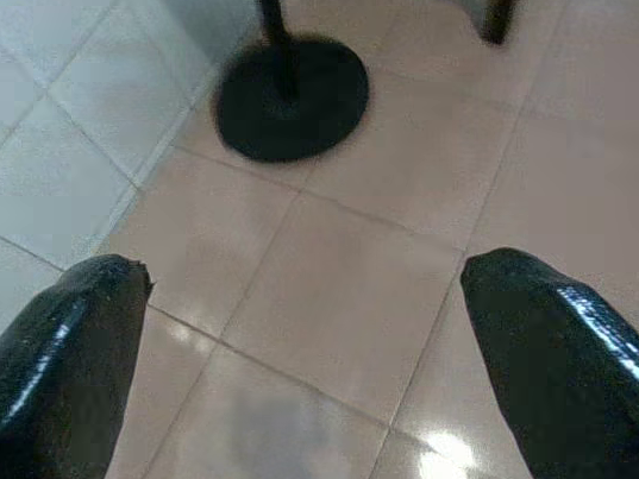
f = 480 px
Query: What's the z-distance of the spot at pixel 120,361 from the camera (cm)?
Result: 8.3 centimeters
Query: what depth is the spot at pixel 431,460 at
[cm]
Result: 63.2 centimeters
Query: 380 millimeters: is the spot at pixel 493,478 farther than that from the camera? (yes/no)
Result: Yes
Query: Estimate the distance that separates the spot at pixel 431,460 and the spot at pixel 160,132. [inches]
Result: 26.1 inches
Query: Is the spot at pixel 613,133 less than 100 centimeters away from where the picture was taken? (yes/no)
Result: Yes
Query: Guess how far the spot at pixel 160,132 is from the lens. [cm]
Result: 82.6 centimeters
